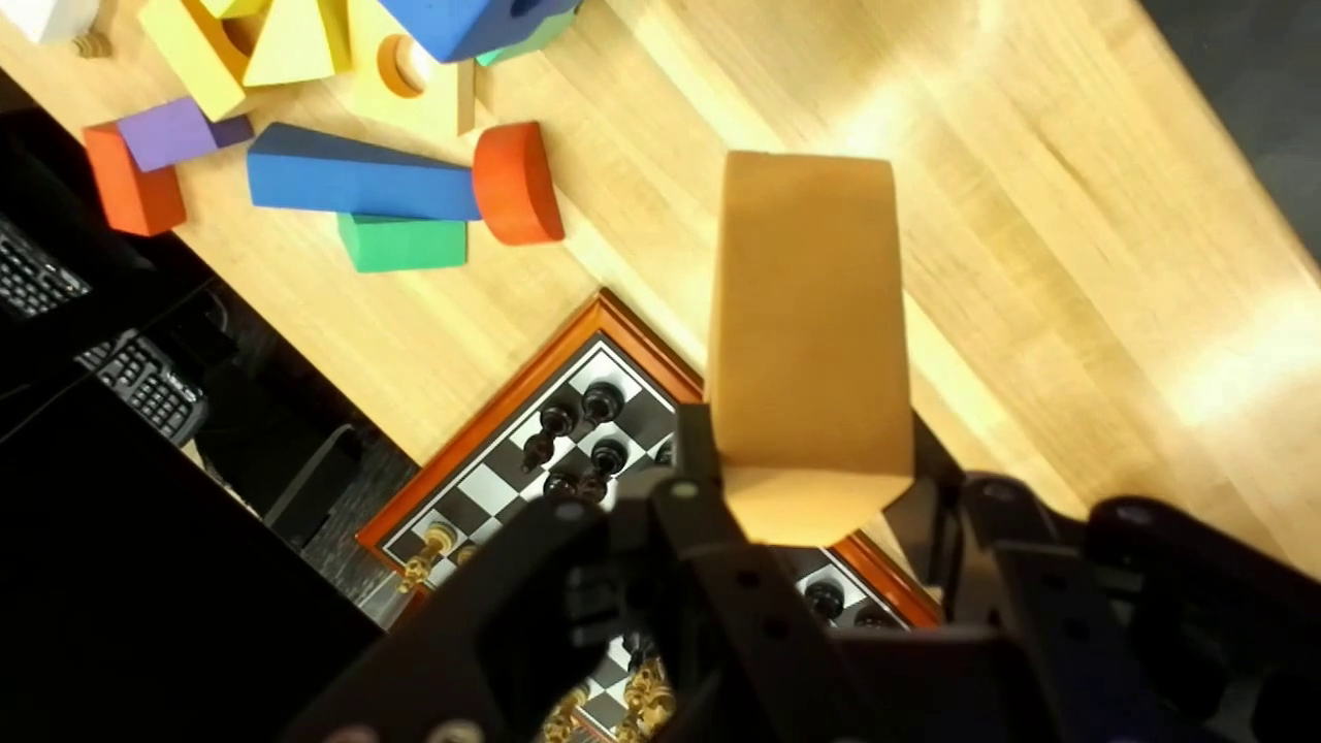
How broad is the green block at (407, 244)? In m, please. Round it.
0.04 meters
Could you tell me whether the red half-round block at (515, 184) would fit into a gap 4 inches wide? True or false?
true
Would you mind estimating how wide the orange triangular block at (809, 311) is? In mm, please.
41 millimeters
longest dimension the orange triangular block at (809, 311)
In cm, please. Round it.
9 centimeters
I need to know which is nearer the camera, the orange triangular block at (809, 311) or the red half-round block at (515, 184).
the orange triangular block
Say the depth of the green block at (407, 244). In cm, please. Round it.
52 centimeters
